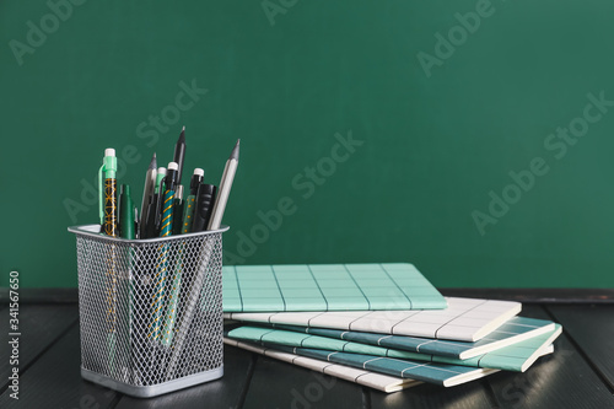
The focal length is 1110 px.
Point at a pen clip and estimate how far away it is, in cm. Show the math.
Location: (100, 194)
Opposite edges: (101, 224), (102, 163)
Span in the image = sqrt((102 - 101)^2 + (224 - 163)^2) = 61 px
Physical span: about 3.9 cm
Depth = focal length * physical span / span in the image = 1110 * 3.9 / 61 = 71.0 cm
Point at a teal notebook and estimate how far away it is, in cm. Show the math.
Location: (316, 342)
Opposite edges: (225, 334), (539, 354)
Span in the image = sqrt((539 - 225)^2 + (354 - 334)^2) = 315 px
Physical span: about 20.6 cm
Depth = focal length * physical span / span in the image = 1110 * 20.6 / 315 = 72.6 cm
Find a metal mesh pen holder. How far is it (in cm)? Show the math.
Location: (150, 310)
Opposite edges: (140, 240), (161, 393)
Span in the image = sqrt((161 - 140)^2 + (393 - 240)^2) = 154 px
Physical span: about 9.4 cm
Depth = focal length * physical span / span in the image = 1110 * 9.4 / 154 = 67.8 cm
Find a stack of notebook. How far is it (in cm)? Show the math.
Location: (376, 324)
Opposite edges: (224, 302), (553, 349)
Span in the image = sqrt((553 - 224)^2 + (349 - 302)^2) = 332 px
Physical span: about 22.3 cm
Depth = focal length * physical span / span in the image = 1110 * 22.3 / 332 = 74.6 cm
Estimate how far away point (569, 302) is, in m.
0.92
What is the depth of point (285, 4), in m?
0.94
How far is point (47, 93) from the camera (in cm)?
94.0
